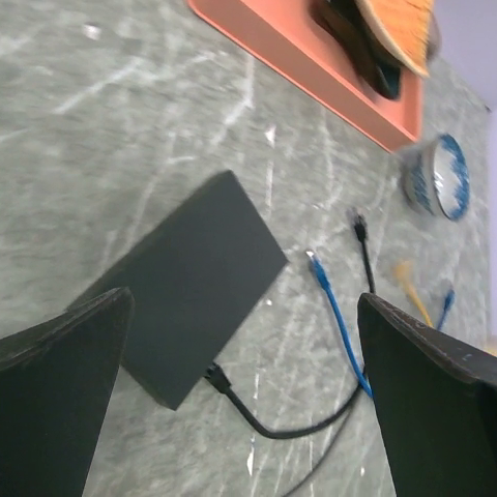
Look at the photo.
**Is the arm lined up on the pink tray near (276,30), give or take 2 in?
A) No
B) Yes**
B

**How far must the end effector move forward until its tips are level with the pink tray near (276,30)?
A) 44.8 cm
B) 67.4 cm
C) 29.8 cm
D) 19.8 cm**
C

